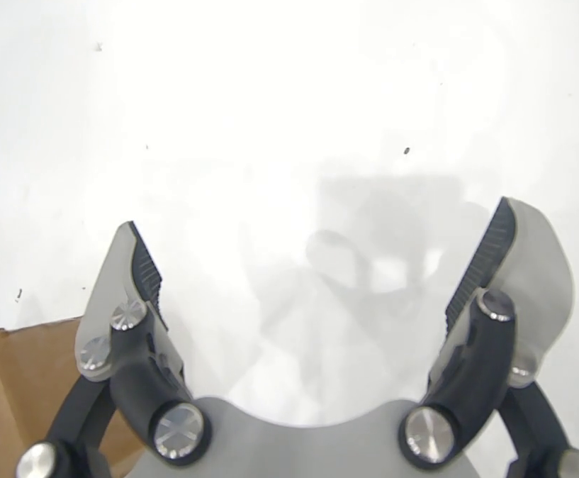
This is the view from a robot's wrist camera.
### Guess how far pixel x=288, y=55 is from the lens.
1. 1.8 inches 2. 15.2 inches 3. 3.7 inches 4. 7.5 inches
4

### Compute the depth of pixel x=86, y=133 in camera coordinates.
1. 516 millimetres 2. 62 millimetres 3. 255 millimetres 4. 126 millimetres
3

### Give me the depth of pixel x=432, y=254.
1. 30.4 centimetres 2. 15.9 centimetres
2

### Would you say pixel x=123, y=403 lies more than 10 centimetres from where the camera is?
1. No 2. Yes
1

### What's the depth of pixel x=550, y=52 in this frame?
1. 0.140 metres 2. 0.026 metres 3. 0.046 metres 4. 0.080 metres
1

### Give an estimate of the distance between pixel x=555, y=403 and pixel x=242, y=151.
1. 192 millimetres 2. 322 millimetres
1

